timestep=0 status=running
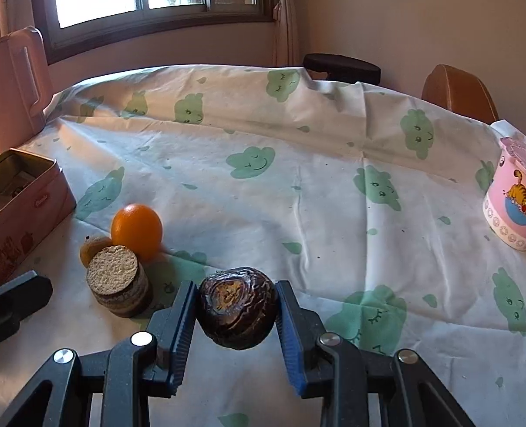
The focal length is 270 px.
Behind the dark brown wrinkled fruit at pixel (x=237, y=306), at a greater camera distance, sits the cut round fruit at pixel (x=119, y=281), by 0.020 metres.
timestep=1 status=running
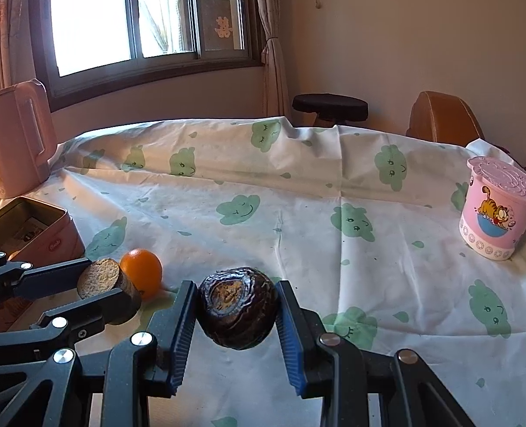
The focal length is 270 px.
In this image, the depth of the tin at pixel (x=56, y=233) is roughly 0.193 metres.
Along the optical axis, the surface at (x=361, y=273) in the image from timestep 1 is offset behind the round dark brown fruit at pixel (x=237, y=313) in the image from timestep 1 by 0.107 metres.
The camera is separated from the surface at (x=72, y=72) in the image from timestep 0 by 0.848 metres.
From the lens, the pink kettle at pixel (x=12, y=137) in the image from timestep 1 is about 0.308 metres away.
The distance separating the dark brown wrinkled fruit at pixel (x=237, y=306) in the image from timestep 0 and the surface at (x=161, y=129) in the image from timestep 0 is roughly 0.273 metres.
